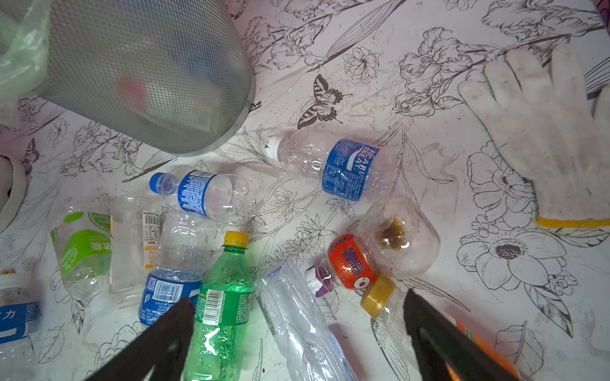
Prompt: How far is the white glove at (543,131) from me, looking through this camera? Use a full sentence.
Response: The white glove at (543,131) sits 263 mm from the camera.

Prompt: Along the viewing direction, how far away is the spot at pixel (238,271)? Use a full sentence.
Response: The depth at the spot at pixel (238,271) is 254 mm.

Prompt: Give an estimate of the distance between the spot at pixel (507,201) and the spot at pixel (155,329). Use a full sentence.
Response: In the real scene, the spot at pixel (507,201) and the spot at pixel (155,329) are separated by 340 mm, point to point.

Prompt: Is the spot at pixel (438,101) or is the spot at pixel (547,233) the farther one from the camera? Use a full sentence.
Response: From the camera's viewpoint, the farther of the spot at pixel (438,101) and the spot at pixel (547,233) is the spot at pixel (438,101).

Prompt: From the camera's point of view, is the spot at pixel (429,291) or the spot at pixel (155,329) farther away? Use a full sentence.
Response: Looking at the spot at pixel (155,329) and the spot at pixel (429,291), the one further back is the spot at pixel (429,291).

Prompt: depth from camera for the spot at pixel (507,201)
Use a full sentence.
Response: Looking through the camera, the spot at pixel (507,201) is about 257 mm away.

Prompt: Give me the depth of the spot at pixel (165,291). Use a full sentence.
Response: The spot at pixel (165,291) is at a depth of 245 mm.

